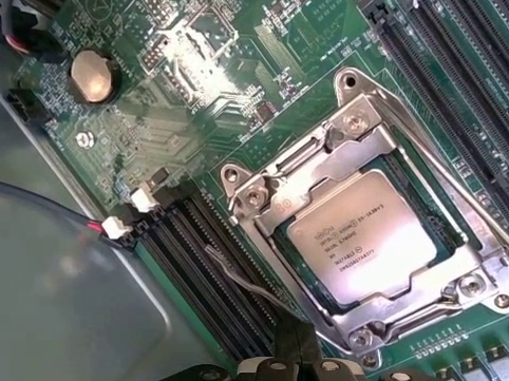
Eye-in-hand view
- 3 cm: is the cpu wider than that?
- yes
- Report the depth value at the green motherboard. Answer in cm.
- Depth: 16.7 cm.
- distance camera the cpu
Answer in cm.
- That's 14.9 cm.
